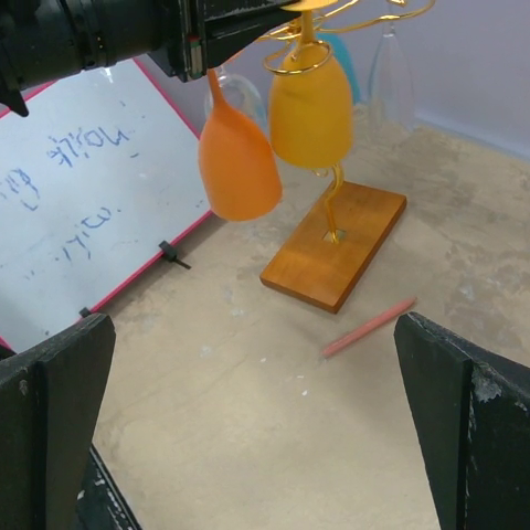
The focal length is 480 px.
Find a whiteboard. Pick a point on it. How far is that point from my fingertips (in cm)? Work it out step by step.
Where the fingertips would meet: at (253, 321), depth ~ 15.0 cm
Whiteboard: at (36, 214), depth ~ 67.9 cm
Forward = object depth - fingertip depth = 67.9 - 15.0 = 52.9 cm
Right of the fingertips ~ -31.3 cm
Down from the fingertips ~ -9.8 cm
Straight-line distance = sqrt(forward**2 + right**2 + down**2) = sqrt(52.9**2 + (-31.3)**2 + (-9.8)**2) = 62.2 cm
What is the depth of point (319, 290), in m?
0.624
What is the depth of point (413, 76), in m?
0.789
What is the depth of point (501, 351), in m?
0.530
